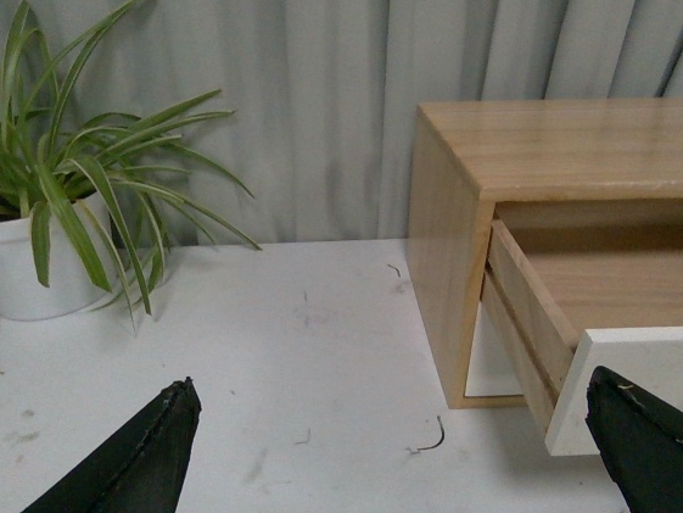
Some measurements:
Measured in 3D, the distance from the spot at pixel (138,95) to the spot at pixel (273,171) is 185 millimetres.
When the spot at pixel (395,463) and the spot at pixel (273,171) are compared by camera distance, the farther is the spot at pixel (273,171).
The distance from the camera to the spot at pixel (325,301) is 574 millimetres.
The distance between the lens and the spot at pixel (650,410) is 83 millimetres.
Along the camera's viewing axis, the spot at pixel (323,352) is 497 millimetres out.
